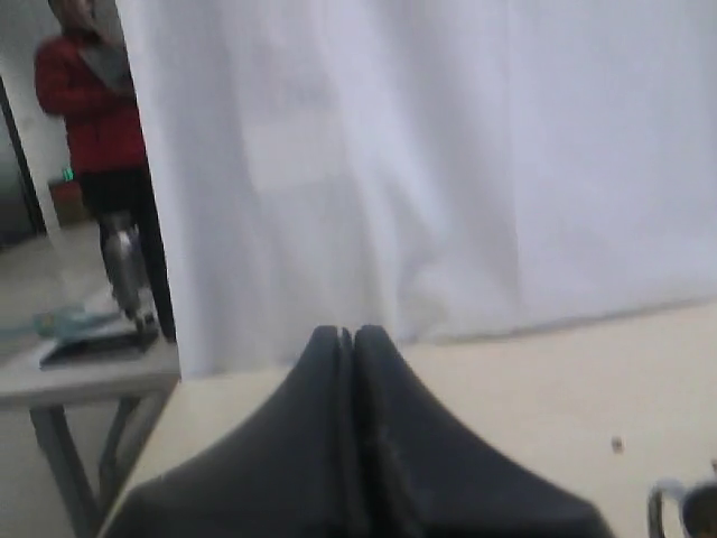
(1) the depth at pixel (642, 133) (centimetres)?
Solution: 65 centimeters
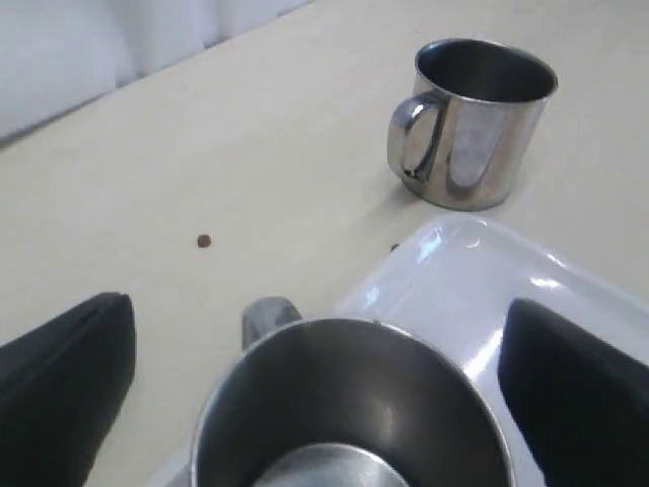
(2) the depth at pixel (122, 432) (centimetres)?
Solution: 20 centimeters
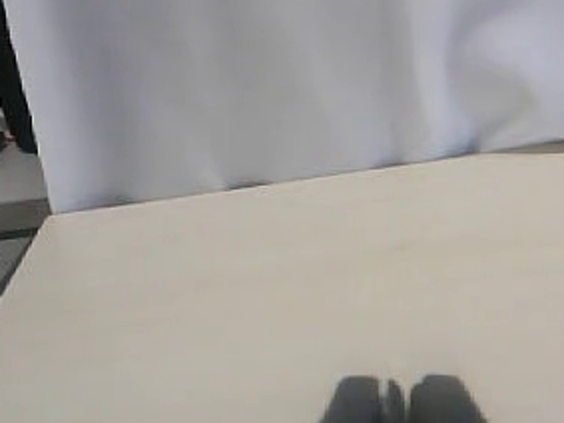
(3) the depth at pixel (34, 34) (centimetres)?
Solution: 67 centimeters
